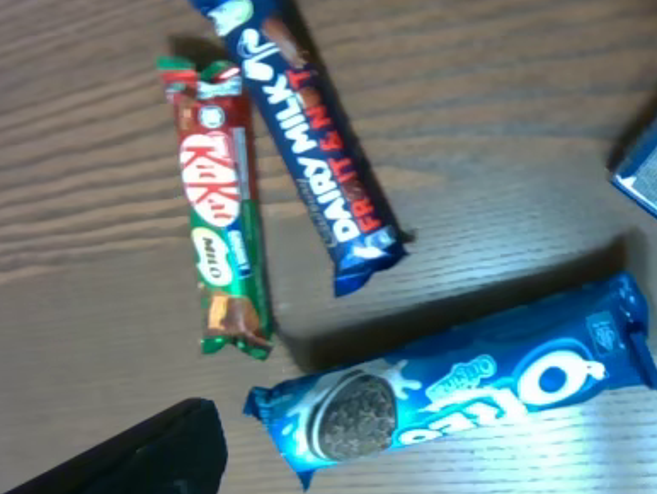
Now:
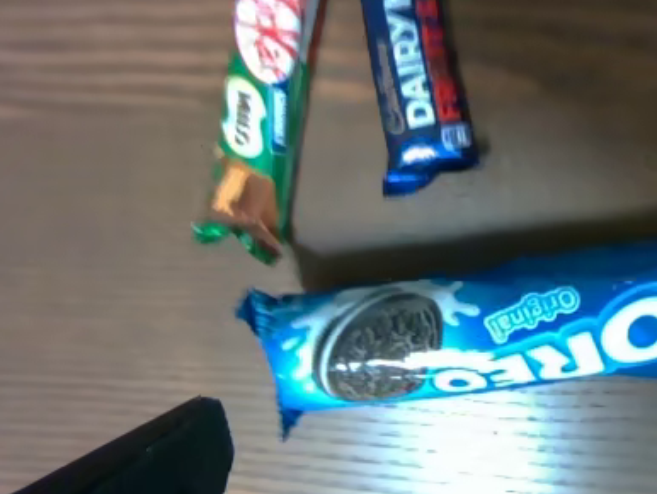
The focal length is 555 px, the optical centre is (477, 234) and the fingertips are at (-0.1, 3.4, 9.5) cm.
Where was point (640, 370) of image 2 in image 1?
[558, 405]
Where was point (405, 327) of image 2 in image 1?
[368, 405]
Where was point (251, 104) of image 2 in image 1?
[214, 246]
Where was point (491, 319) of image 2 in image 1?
[430, 390]
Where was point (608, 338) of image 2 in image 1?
[524, 389]
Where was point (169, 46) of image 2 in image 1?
[142, 198]
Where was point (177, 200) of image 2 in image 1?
[183, 316]
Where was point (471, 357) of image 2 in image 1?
[422, 419]
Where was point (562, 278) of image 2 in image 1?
[483, 346]
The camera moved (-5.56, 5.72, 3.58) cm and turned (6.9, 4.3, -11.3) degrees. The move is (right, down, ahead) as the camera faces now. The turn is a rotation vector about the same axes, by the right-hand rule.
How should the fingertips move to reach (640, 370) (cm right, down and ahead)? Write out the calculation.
Match in image 1: (558, 405)
Lens distortion: small
With the camera's turn undone = (558, 405) rotated by (-6.9, -4.3, 11.3) degrees = (476, 489)
Disparity in x = 476 - 640 = -164 px
Pixels from centre = 476 - 477 = -1 px
Depth = (focal length · move right - pixels from centre · move ahead) / disparity = (555 · (-5.56) - (-1) · 3.58) / (-164) = (-3085.8 - (-3.58)) / (-164) = -3082.22 / (-164) = 18.8 cm
Right of the camera = (x - centre x) · depth / focal length = (640 - 477) · 18.8 / 555 = 5.5 cm
Down from the camera = (y - centre y) · depth / focal length = (370 - 234) · 18.8 / 555 = 4.6 cm
From the fingertips = (right, down, depth) - fingertips = (5.5, 4.6, 18.8) - (-0.1, 3.4, 9.5) = (5.6, 1.2, 9.3) cm
Between the fingers? no
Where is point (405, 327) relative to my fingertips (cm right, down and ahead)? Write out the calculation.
Match in image 1: (368, 405)
Lens distortion: small
With the camera's turn undone = (368, 405) rotated by (-6.9, -4.3, 11.3) degrees = (278, 454)
Disparity in x = 278 - 405 = -127 px
Pixels from centre = 278 - 477 = -199 px
Depth = (focal length · move right - pixels from centre · move ahead) / disparity = (555 · (-5.56) - (-199) · 3.58) / (-127) = (-3085.8 - (-712.42)) / (-127) = -2373.38 / (-127) = 18.7 cm
Right of the camera = (x - centre x) · depth / focal length = (405 - 477) · 18.7 / 555 = -2.4 cm
Down from the camera = (y - centre y) · depth / focal length = (327 - 234) · 18.7 / 555 = 3.1 cm
From the fingertips = (right, down, depth) - fingertips = (-2.4, 3.1, 18.7) - (-0.1, 3.4, 9.5) = (-2.3, -0.3, 9.2) cm
Between the fingers? no
